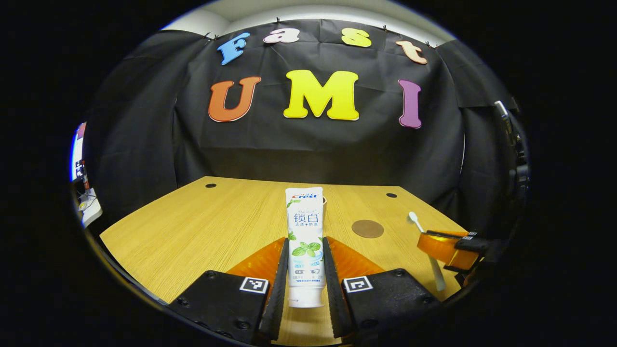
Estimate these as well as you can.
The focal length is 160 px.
Operator: Identify whichever of the spot at x=315, y=181 and the toothpaste lies farther from the camera. Don't guess: give unknown if it isn't shown.
Robot: the spot at x=315, y=181
Operator: distance camera the spot at x=379, y=69
Robot: ~53.4 cm
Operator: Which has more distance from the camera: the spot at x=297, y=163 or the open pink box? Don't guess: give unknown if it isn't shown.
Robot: unknown
